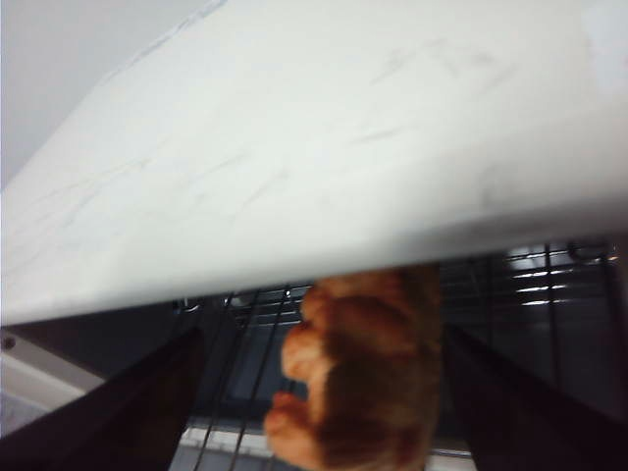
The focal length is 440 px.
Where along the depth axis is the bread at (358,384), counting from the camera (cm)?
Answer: 12.2 centimetres.
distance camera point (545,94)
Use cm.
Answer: 5.3 centimetres.
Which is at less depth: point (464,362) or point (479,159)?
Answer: Point (479,159).
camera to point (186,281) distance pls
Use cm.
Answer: 7.8 centimetres.
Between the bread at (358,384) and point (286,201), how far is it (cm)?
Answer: 7.2 centimetres.
